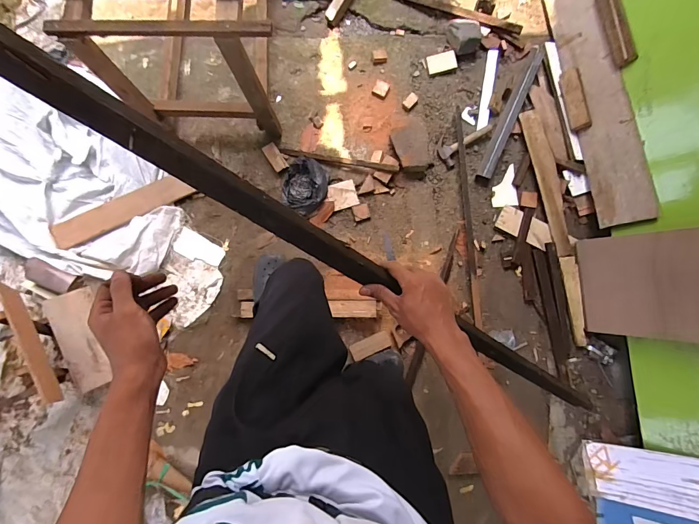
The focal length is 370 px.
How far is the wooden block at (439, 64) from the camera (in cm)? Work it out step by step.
Endpoints: (426, 67), (456, 59)
Actual span ≈ 12.5 cm
Apparent span = √((456 - 426)² + (67 - 59)²) = 31 px
Depth = focal length × actual span / apparent span = 370 × 12.5 / 31 = 149.2 cm
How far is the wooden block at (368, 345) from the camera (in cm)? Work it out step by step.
Endpoints: (350, 354), (392, 337)
Actual span ≈ 16.4 cm
Apparent span = √((392 - 350)² + (354 - 337)²) = 45 px
Depth = focal length × actual span / apparent span = 370 × 16.4 / 45 = 134.8 cm
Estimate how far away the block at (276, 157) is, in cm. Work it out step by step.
Endpoints: (266, 144), (284, 170)
Actual span ≈ 11.9 cm
Apparent span = √((284 - 266)² + (170 - 144)²) = 32 px
Depth = focal length × actual span / apparent span = 370 × 11.9 / 32 = 137.6 cm
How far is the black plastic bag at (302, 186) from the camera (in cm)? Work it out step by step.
Endpoints: (305, 156), (305, 216)
Actual span ≈ 22.5 cm
Apparent span = 216 - 156 = 60 px
Depth = focal length × actual span / apparent span = 370 × 22.5 / 60 = 138.8 cm
